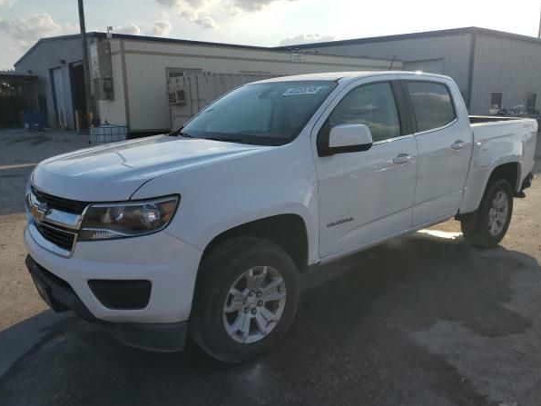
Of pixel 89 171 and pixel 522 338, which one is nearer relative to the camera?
pixel 89 171

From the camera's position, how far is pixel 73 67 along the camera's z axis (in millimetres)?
27788

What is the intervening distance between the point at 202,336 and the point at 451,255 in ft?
11.1

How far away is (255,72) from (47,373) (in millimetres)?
17421

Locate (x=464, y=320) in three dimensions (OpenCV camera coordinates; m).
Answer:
(1.53, 0.92, 3.65)

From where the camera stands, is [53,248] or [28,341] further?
[28,341]

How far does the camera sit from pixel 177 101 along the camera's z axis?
1662 cm

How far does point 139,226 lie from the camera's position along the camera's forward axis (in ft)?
8.16

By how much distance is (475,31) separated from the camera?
2316cm

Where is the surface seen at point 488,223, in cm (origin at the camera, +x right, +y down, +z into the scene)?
(244, 23, 517)

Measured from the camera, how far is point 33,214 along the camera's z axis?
121 inches

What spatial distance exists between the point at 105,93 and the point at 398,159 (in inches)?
627

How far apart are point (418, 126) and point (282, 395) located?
103 inches

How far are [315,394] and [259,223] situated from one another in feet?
3.59

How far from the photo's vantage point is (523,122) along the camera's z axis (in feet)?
17.9

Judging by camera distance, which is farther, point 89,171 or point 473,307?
point 473,307

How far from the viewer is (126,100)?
1701cm

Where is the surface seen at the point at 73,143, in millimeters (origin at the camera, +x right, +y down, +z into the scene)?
(-8544, -2565, 20097)

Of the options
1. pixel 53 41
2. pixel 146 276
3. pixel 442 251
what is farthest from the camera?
pixel 53 41

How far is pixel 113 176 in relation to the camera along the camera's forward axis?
2601 mm

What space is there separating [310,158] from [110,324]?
5.41 feet

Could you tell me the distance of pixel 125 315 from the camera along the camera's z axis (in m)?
2.58

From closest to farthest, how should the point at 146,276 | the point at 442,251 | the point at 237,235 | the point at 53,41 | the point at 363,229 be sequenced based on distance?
the point at 146,276
the point at 237,235
the point at 363,229
the point at 442,251
the point at 53,41
